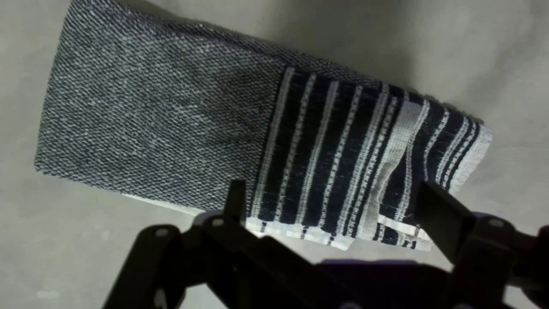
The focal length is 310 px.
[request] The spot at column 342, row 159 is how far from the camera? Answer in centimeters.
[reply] 26.0
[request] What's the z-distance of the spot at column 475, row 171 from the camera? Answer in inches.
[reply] 12.1
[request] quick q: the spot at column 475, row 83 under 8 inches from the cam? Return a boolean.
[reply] False
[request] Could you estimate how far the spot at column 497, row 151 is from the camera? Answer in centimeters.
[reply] 30.3
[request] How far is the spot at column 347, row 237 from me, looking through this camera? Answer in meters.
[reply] 0.286
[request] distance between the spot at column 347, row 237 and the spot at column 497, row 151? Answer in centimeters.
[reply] 16.9
